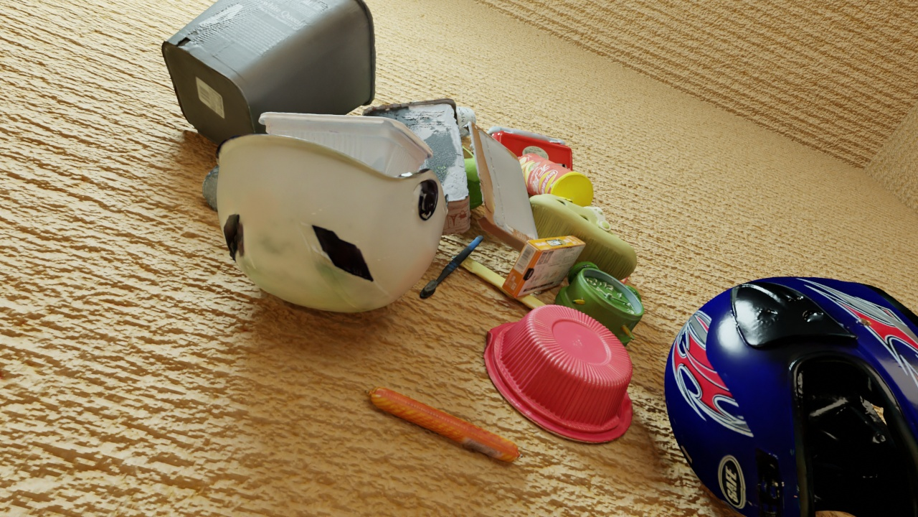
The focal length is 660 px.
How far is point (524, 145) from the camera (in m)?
1.246
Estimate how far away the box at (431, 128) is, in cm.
89.1
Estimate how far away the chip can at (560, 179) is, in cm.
112.1
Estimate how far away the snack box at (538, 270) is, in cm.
90.1
